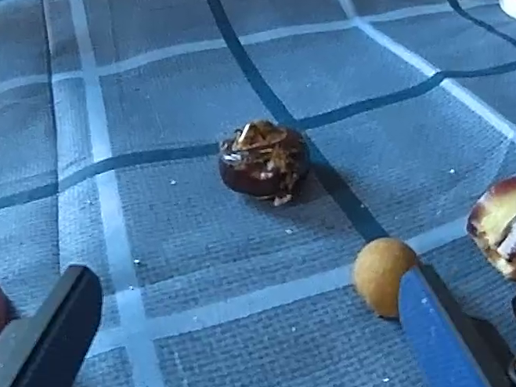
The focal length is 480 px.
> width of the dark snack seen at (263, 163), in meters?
Around 0.041 m across.
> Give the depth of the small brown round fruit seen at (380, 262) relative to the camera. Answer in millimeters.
Roughly 159 mm from the viewpoint.
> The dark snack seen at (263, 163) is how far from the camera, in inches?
8.2 in, roughly.
